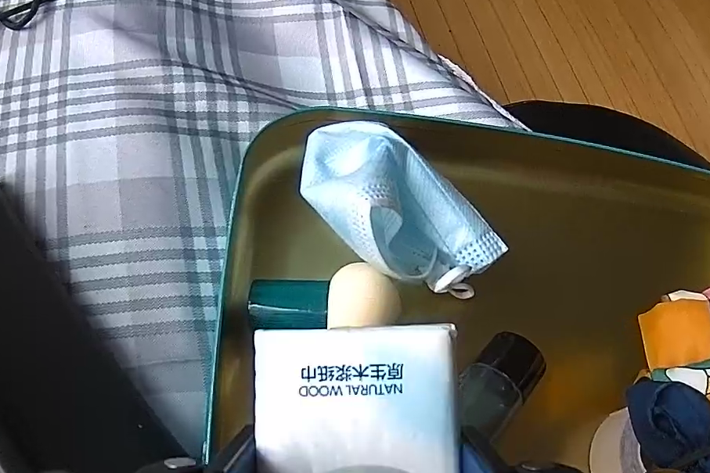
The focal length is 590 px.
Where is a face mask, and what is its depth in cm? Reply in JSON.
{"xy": [376, 191], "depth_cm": 19.9}
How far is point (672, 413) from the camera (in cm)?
19.6
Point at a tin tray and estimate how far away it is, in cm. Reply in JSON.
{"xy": [602, 231], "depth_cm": 28.0}
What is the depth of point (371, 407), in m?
0.129
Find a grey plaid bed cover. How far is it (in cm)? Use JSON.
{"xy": [115, 118], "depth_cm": 24.8}
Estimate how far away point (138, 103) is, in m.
0.254
